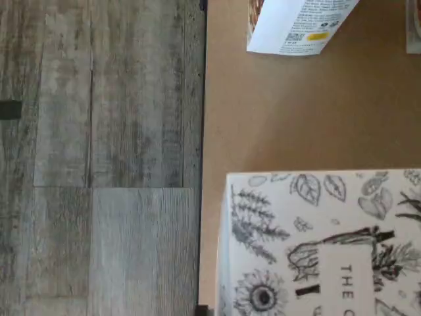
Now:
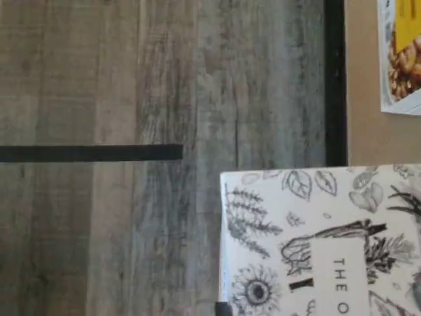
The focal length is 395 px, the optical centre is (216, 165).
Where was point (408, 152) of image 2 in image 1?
[279, 102]
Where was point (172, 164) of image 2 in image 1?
[6, 125]
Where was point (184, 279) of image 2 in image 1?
[13, 269]
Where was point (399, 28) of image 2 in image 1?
out of view
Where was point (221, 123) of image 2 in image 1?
[73, 74]
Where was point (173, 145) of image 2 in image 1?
[10, 102]
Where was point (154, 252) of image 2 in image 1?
out of view
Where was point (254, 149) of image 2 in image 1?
[113, 106]
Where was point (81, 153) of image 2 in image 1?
out of view
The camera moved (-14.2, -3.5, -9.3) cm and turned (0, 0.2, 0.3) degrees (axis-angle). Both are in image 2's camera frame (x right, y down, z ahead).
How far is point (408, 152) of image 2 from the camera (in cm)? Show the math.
Same point in image 1: (279, 102)
Lens distortion: small
Without the rotation = (279, 102) rotated by (0, -0.2, -0.3) degrees = (277, 102)
Disparity in x = 277 − 408 = -131 px
Pixels from centre = 277 − 216 = 61 px
Depth = (focal length × move right − pixels from centre × move ahead) ÷ disparity = (395 × (-14.2) − 61 × (-9.3)) ÷ (-131) = (-5609 − (-567.3)) ÷ (-131) = -5041.7 ÷ (-131) = 38.5 cm
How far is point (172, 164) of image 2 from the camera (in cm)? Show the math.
Same point in image 1: (6, 125)
Lens distortion: small
Without the rotation = (6, 125) rotated by (0, -0.2, -0.3) degrees = (4, 126)
Disparity in x = 4 − 172 = -168 px
Pixels from centre = 4 − 216 = -212 px
Depth = (focal length × move right − pixels from centre × move ahead) ÷ disparity = (395 × (-14.2) − (-212) × (-9.3)) ÷ (-168) = (-5609 − 1971.6) ÷ (-168) = -7580.6 ÷ (-168) = 45.1 cm
